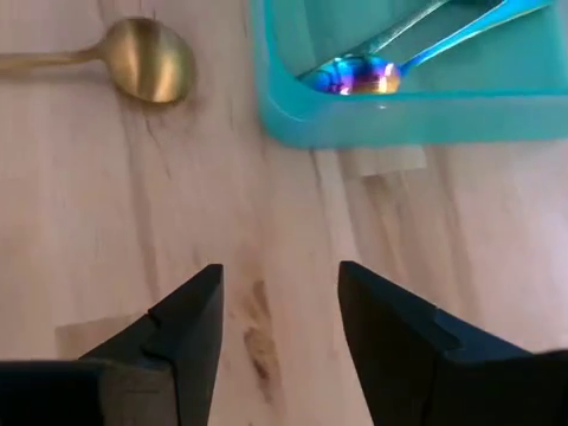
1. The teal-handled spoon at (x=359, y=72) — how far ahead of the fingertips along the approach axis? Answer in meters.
~0.093 m
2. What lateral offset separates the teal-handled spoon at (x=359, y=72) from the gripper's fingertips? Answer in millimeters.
42 mm to the right
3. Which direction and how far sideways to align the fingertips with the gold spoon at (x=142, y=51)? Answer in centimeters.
5.8 cm to the left
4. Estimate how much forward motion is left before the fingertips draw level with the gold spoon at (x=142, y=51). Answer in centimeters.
~9.1 cm
